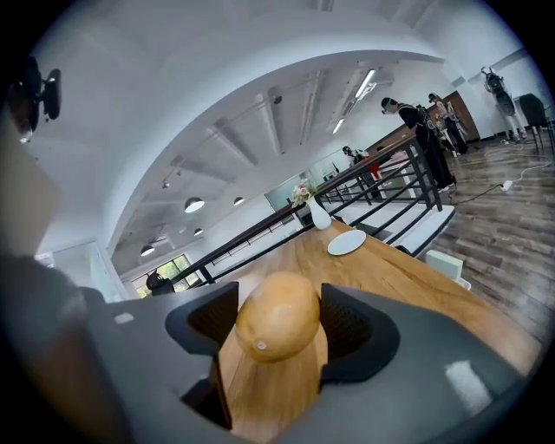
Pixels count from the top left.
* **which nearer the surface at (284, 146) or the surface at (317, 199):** surface at (317, 199)
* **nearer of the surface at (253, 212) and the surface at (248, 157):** surface at (248, 157)
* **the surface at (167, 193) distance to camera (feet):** 13
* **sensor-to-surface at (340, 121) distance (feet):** 16
